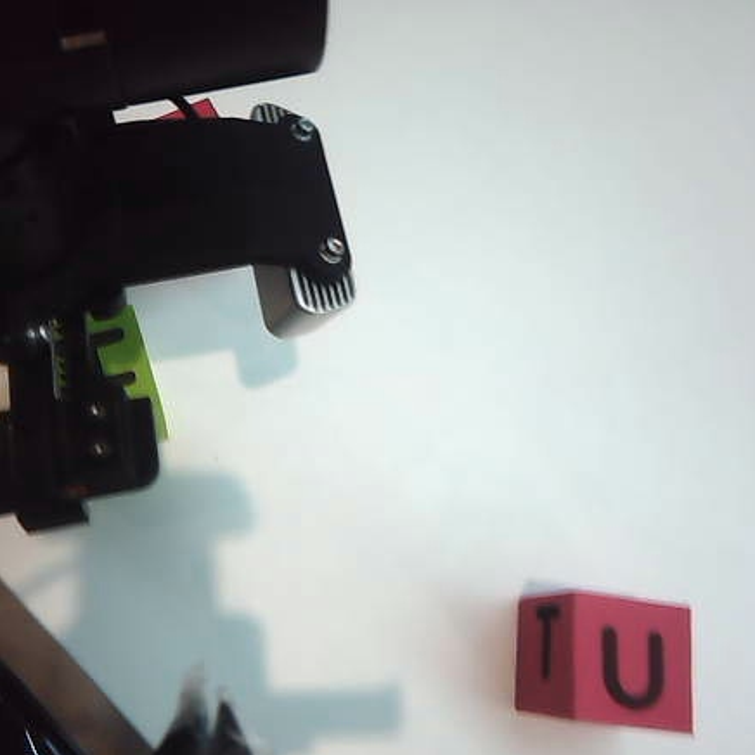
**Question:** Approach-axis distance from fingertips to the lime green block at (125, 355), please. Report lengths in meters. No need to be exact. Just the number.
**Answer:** 0.23

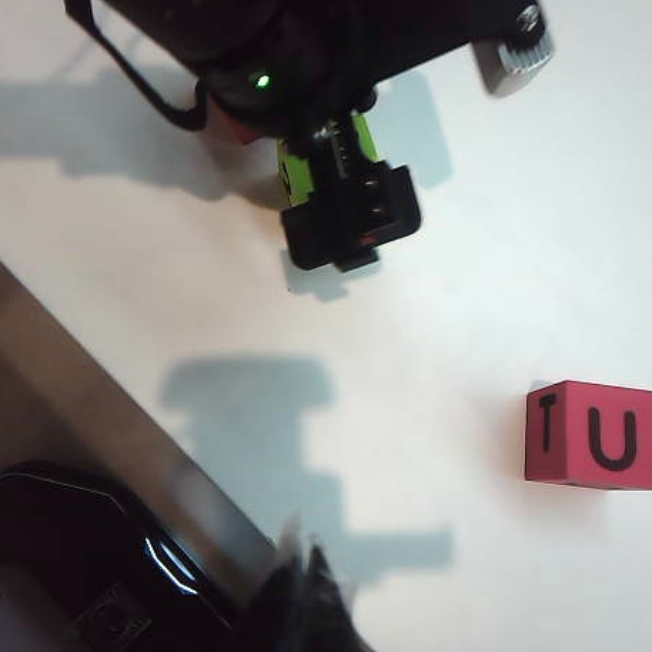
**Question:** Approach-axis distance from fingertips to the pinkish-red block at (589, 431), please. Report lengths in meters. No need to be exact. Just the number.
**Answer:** 0.19

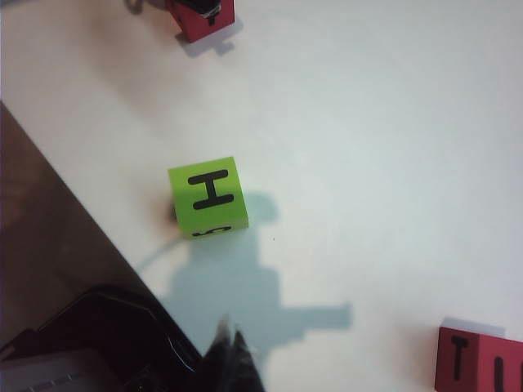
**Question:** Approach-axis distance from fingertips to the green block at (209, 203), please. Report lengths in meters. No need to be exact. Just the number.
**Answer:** 0.17

